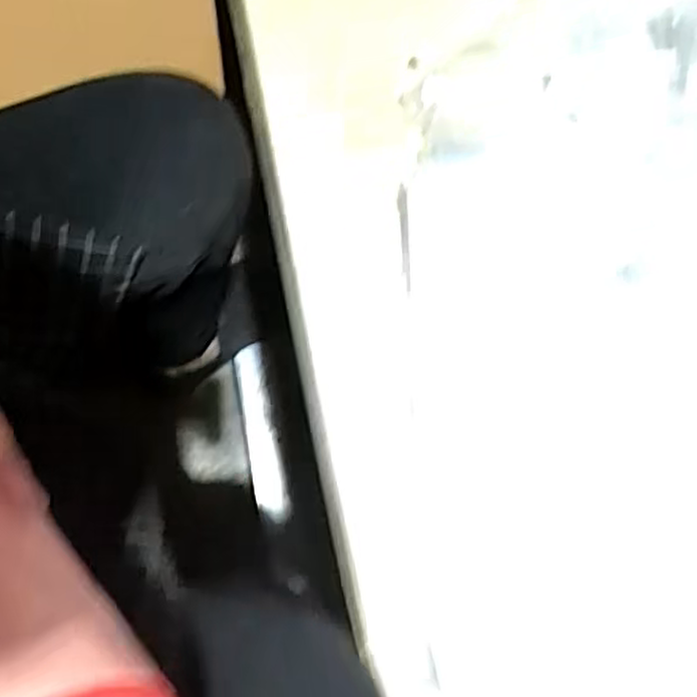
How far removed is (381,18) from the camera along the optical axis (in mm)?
475

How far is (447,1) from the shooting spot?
0.486m

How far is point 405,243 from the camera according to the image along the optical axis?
458mm

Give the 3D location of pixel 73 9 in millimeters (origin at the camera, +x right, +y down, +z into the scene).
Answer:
(-185, -232, 445)

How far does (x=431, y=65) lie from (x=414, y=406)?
0.218 m

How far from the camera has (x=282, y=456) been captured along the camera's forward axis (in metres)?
0.848

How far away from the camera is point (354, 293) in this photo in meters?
0.451

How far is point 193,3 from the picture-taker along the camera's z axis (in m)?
0.456

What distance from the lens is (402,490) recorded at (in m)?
0.444

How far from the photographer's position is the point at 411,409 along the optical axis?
0.457 metres

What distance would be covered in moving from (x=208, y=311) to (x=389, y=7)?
263 mm

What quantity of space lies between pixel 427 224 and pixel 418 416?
11.7cm

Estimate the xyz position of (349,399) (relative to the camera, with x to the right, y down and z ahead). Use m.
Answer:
(-0.004, 0.028, 0.440)

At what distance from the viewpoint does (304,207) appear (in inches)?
17.63

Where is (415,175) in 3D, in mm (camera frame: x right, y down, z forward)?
(37, -108, 457)

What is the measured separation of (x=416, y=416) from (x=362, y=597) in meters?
0.109
